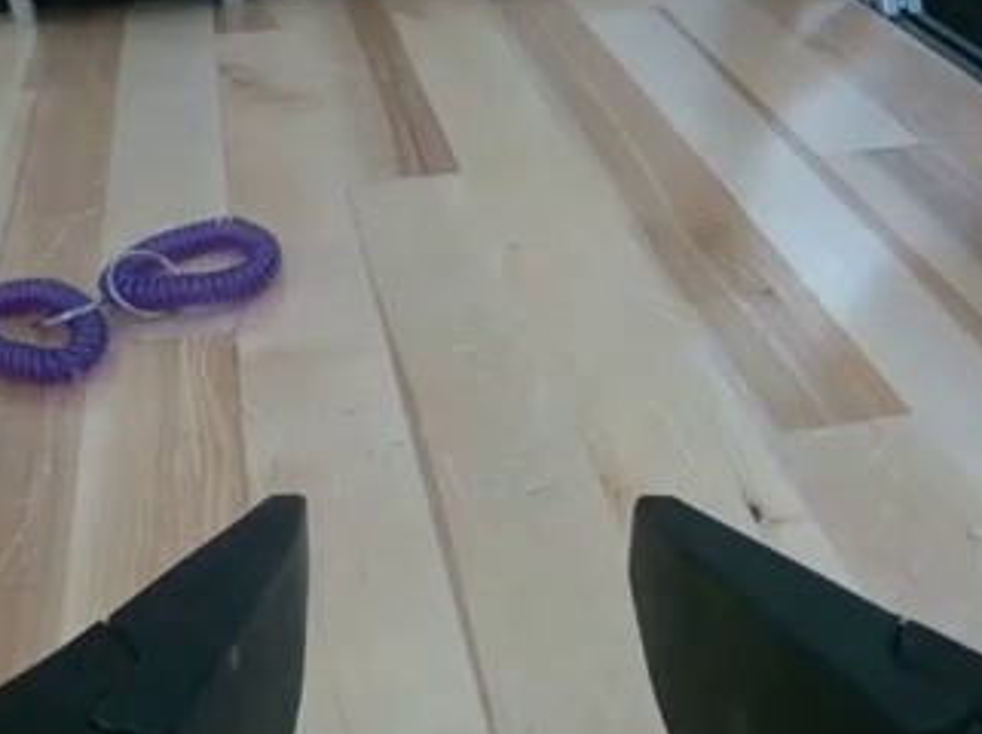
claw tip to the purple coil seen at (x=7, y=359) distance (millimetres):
221
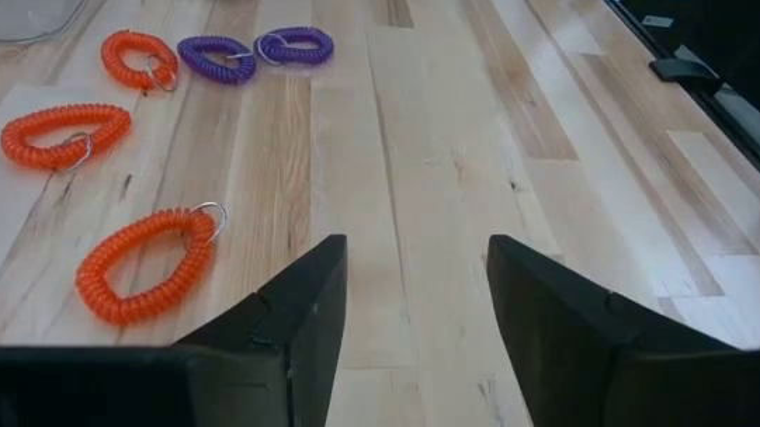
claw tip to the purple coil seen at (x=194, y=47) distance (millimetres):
276
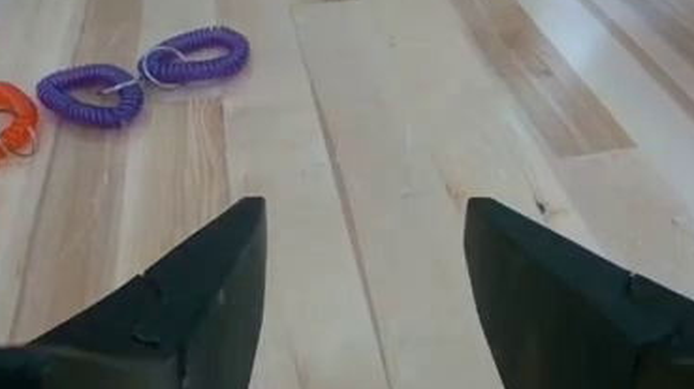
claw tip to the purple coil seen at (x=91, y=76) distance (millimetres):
243
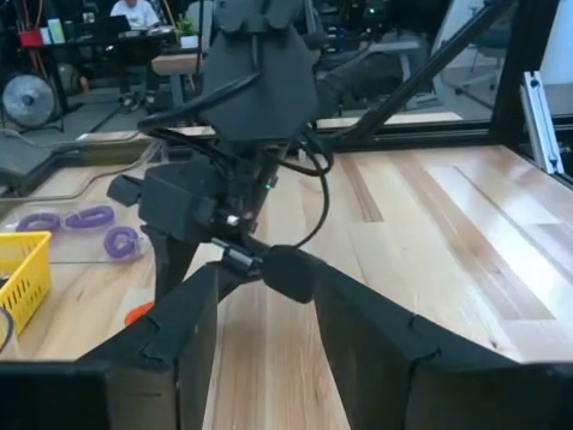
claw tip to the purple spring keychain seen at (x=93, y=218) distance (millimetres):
411
